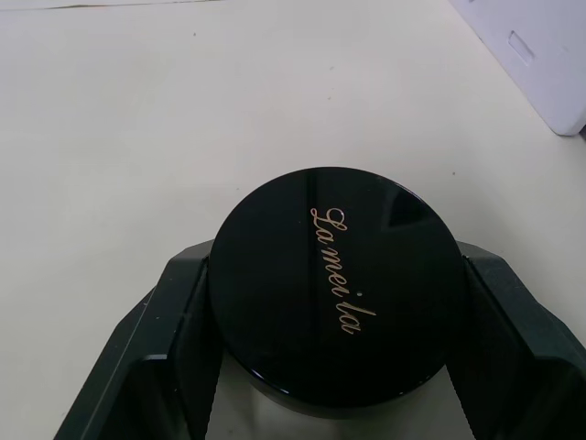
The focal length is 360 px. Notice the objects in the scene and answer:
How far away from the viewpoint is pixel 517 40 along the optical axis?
0.146 metres

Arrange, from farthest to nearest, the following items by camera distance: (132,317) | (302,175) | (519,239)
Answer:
(519,239) → (302,175) → (132,317)

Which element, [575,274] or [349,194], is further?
[575,274]

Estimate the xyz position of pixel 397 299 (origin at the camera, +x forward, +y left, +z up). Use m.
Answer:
(0.068, -0.020, -0.015)

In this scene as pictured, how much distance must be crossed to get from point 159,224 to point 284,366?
65 millimetres

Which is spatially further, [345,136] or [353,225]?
[345,136]

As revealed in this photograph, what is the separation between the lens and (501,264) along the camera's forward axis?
0.072m

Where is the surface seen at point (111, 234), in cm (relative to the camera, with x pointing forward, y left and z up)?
(10.7, 5.4, -0.5)

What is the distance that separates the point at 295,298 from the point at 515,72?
5.77 inches

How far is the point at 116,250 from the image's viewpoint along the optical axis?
4.08 inches

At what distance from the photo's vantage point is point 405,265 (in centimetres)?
7.2

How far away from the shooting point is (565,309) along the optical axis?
96 mm

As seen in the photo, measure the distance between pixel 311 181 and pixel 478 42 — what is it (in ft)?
0.512

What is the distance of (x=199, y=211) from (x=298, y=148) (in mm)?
44

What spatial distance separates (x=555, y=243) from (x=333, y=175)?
3.05 inches

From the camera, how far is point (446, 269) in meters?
0.071

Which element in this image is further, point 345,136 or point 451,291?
point 345,136

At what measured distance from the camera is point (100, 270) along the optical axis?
0.100 meters

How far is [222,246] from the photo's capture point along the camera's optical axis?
7.4cm

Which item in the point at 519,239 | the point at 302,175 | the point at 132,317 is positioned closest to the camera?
the point at 132,317

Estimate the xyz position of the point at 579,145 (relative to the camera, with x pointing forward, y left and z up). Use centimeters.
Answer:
(13.7, -11.0, 2.8)

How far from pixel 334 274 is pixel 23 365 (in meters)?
0.078

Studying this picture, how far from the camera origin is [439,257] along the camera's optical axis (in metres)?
0.073
